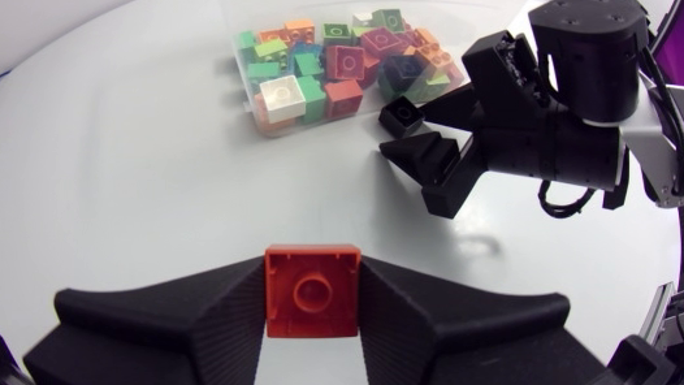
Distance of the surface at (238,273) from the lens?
Around 2.9 in
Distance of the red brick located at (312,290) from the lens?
Around 3.7 in
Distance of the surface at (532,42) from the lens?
Around 17.4 in
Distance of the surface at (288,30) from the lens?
Around 6.1 in
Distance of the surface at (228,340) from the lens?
Around 2.2 in
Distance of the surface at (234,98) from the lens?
Around 10.9 in
